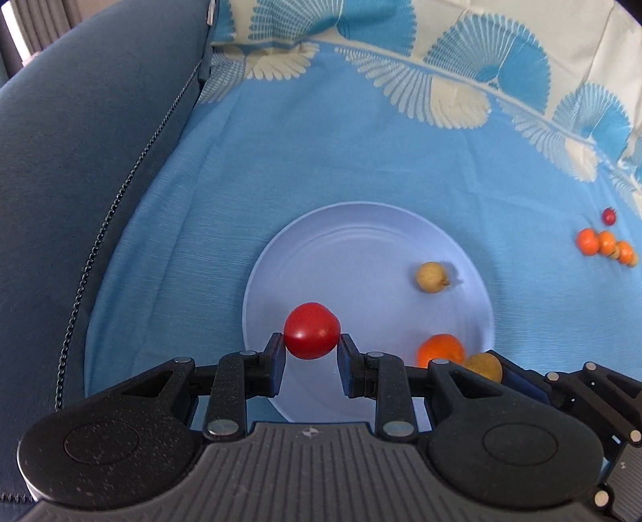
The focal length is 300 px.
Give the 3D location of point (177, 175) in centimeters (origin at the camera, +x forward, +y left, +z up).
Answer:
(25.8, 13.1, 9.0)

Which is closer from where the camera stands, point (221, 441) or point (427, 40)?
point (221, 441)

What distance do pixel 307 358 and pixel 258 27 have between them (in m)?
0.440

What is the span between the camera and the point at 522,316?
0.237m

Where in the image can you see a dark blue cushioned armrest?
(80, 160)

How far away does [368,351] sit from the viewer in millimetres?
211

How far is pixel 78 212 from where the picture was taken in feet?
0.554

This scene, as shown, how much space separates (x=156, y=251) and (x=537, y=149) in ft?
1.766

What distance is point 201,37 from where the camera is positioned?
29.8 centimetres

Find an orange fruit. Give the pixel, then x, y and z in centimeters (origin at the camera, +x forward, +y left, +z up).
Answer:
(440, 350), at (19.0, -8.9, -5.7)

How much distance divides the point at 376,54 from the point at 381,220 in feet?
1.009

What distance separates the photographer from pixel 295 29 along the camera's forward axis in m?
0.332

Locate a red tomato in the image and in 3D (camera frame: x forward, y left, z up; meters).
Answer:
(312, 330), at (0.137, 0.000, -0.029)

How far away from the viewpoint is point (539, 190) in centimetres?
31.4

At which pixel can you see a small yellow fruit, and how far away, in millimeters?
[431, 277], 225 millimeters

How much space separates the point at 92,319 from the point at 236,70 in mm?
360

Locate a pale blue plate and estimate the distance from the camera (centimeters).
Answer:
(345,249), 24.0 centimeters

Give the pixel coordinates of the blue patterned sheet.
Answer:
(321, 140)

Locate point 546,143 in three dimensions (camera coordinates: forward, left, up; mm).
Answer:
(362, -401, 216)

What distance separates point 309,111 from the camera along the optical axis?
0.314m

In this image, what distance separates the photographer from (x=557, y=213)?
30.1 cm

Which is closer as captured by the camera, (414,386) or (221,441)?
(221,441)

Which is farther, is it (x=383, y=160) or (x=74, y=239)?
(x=383, y=160)
